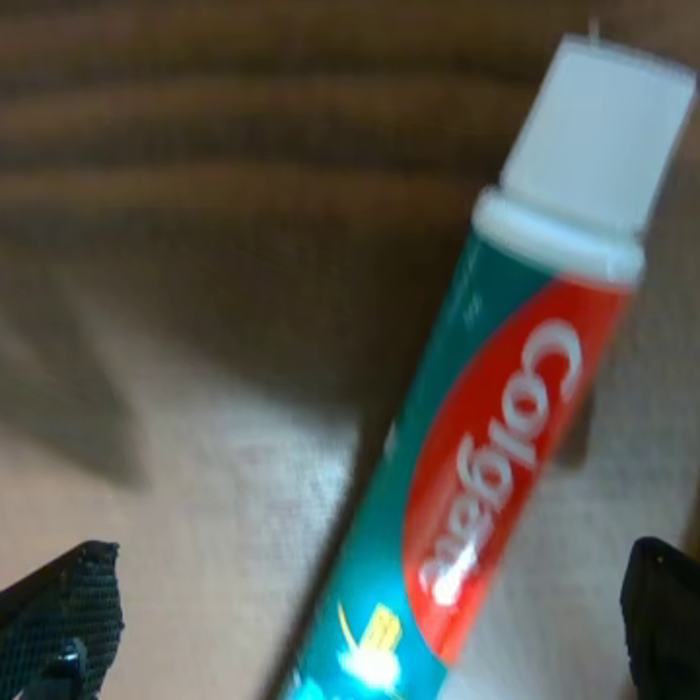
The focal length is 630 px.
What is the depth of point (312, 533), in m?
0.112
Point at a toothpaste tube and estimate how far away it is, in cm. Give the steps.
Position in the image: (551, 265)
Opposite edges: (423, 359), (570, 417)
Size in pixels = sqrt((570 - 423)**2 + (417 - 359)**2) = 158 px
Physical size ~ 2.1 cm
Depth = focal length * physical size / size in pixels = 630 * 2.1 / 158 = 8.4 cm
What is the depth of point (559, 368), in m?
0.079
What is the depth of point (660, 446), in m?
0.104
